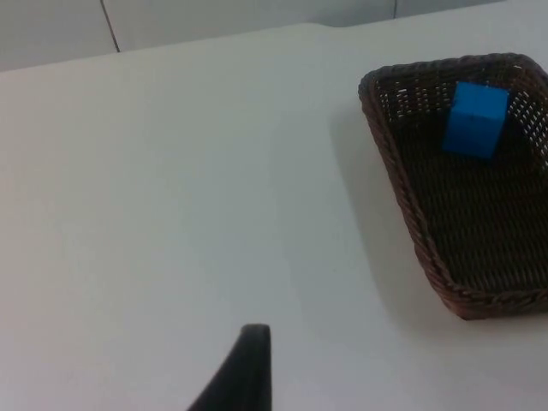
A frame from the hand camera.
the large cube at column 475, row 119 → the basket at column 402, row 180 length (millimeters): 113
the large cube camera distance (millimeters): 501
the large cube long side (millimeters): 71
